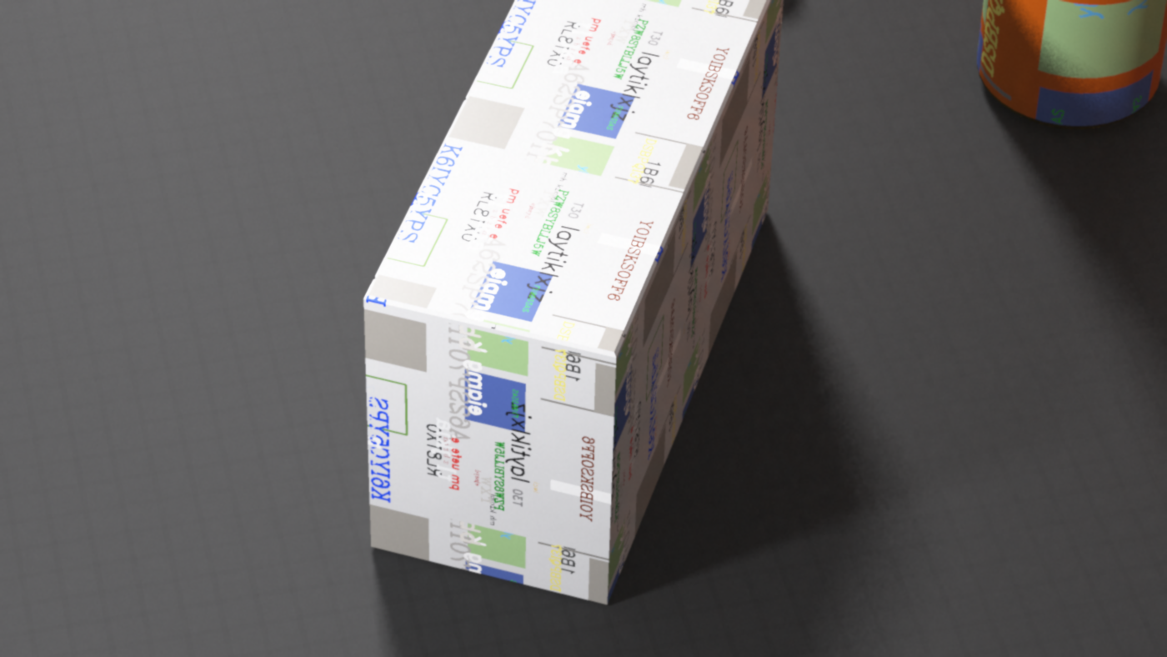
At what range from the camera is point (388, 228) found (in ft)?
3.443

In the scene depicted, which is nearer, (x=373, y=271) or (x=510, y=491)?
(x=510, y=491)

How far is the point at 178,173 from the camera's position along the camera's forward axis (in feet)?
3.490

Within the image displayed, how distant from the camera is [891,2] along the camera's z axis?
1124 mm

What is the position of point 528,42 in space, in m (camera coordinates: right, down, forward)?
(-0.014, -0.073, 0.969)

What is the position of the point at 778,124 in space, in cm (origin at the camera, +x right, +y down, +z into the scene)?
(5.6, -5.8, 108.4)

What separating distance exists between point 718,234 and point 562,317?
0.102m

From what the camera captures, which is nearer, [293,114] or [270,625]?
[270,625]

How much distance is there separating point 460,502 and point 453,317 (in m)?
0.064

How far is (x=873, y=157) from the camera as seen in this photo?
1075 millimetres

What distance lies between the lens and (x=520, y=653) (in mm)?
940

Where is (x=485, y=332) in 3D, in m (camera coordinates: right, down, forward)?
(-0.023, 0.001, 0.897)

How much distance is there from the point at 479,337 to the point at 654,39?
0.372 feet

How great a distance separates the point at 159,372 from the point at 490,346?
0.141 meters

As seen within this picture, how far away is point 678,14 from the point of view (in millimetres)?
978

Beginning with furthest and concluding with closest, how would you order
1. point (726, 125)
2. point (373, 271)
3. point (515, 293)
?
1. point (373, 271)
2. point (726, 125)
3. point (515, 293)

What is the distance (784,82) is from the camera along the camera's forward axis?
109.7 centimetres

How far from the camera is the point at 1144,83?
1078 mm

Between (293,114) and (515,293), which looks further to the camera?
(293,114)

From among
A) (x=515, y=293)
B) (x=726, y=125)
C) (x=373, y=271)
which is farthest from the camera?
(x=373, y=271)

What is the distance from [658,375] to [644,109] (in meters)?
0.067

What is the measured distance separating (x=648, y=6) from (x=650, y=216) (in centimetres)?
8.0

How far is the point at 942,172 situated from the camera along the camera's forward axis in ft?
3.513
